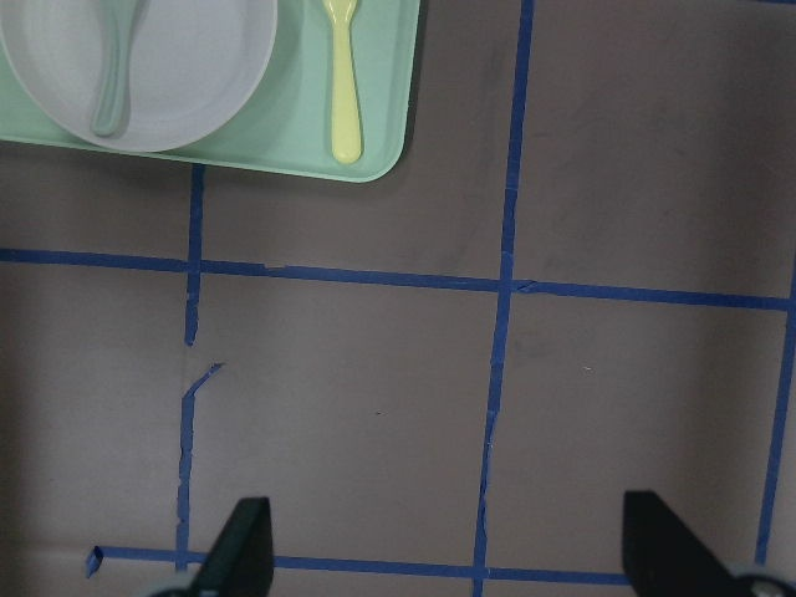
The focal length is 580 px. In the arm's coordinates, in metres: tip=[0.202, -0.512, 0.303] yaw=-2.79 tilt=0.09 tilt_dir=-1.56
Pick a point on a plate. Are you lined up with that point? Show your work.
Plate: at (200, 56)
Where the gripper would land: (407, 367)
Gap right in the image ≈ -0.152 m
Gap up in the image ≈ 0.242 m
Image right, in the arm's axes = (cos(yaw), sin(yaw)) = (cos(-2.79), sin(-2.79)) = (-0.939, -0.344)
Image up, in the arm's axes = (-sin(yaw), cos(yaw)) = (0.344, -0.939)
Move = gap right * image right + gap up * image up = -0.152 * (-0.939, -0.344) + 0.242 * (0.344, -0.939) = (0.226, -0.175) m
Target = tip + move = (0.202, -0.512) + (0.226, -0.175) = (0.428, -0.687) m
Distance to move = sqrt(0.226^2 + (-0.175)^2) = 0.286 m
Lined up (within 0.02 m)? 0.286 >= 0.02, so no
